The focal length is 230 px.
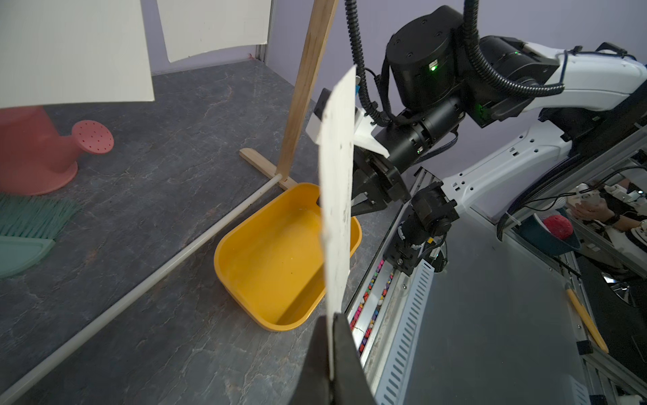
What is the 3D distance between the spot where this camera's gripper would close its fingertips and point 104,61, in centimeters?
17.9

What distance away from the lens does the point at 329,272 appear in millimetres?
69

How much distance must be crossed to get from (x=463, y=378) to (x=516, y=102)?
425mm

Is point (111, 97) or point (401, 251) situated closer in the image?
point (111, 97)

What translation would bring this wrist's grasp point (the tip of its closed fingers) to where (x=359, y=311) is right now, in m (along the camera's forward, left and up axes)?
(0.314, -0.059, -0.138)

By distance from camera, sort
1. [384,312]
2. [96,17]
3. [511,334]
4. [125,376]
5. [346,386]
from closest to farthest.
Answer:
[346,386]
[96,17]
[125,376]
[384,312]
[511,334]

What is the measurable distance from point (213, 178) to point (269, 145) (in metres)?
0.170

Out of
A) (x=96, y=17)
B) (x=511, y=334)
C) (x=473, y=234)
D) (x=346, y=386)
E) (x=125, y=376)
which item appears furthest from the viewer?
(x=473, y=234)

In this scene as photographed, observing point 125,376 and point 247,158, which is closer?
point 125,376

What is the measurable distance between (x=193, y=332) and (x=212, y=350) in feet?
0.110

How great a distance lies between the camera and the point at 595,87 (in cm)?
27.7

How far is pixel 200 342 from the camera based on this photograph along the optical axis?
30.3 centimetres

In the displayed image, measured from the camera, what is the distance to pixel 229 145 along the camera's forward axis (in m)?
0.530

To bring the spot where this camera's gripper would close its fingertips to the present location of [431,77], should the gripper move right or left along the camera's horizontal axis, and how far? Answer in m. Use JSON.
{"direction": "right", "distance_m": 0.092}

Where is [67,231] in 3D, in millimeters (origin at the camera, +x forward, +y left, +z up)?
(325, 371, -43)

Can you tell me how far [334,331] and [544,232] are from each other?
0.900 metres

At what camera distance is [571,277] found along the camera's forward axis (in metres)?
0.696

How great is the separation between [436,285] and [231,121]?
24.19 inches

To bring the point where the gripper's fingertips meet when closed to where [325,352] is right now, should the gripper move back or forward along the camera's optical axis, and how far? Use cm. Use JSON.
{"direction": "back", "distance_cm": 2.7}

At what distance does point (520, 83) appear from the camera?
0.695 ft

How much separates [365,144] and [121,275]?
1.214ft

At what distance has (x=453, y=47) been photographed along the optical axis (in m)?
0.193

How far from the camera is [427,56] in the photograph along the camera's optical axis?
0.594ft

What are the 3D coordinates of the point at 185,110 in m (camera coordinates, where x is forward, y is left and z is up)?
(0.550, 0.340, 0.203)

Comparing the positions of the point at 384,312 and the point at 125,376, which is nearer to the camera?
the point at 125,376

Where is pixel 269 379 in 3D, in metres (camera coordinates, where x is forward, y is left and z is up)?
(0.306, 0.077, -0.227)

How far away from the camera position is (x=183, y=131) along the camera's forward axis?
509mm
